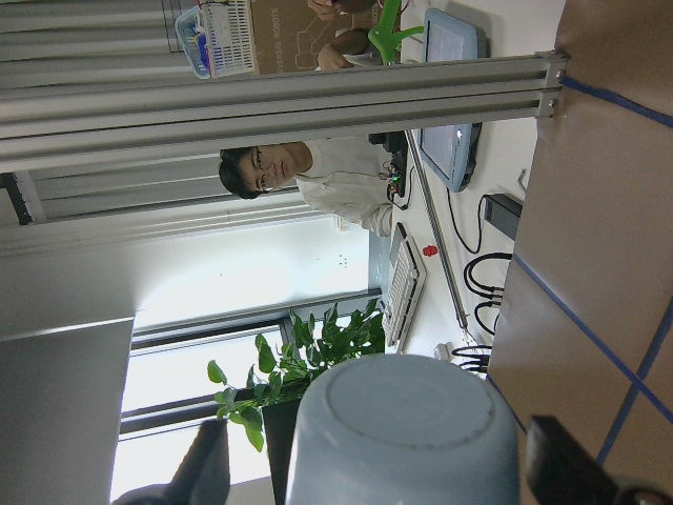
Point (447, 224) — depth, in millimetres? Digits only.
1052
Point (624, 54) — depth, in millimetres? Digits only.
445
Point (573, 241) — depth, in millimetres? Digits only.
552
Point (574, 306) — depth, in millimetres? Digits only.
568
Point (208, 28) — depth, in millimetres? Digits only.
2401
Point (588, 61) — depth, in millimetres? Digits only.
488
